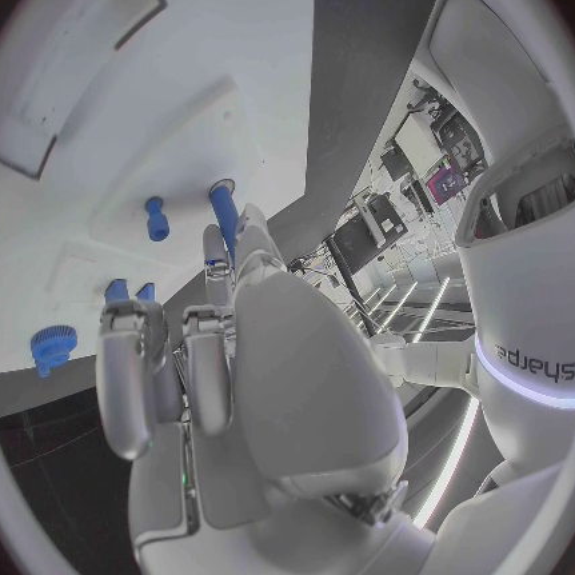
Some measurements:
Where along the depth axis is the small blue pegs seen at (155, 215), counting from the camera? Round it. 3in, roughly.
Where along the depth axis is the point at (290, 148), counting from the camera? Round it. 6in, roughly.
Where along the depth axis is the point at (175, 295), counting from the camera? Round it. 10in, roughly.
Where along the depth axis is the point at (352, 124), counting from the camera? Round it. 6in, roughly.
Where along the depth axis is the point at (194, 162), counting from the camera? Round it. 4in, roughly.
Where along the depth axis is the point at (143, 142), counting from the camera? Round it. 2in, roughly.
